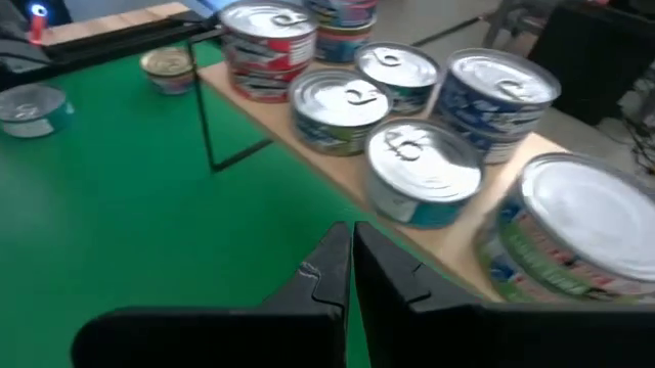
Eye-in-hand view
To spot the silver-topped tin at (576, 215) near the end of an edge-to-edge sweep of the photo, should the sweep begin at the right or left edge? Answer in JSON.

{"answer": "left"}

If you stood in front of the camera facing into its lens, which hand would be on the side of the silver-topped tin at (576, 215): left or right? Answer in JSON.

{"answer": "left"}

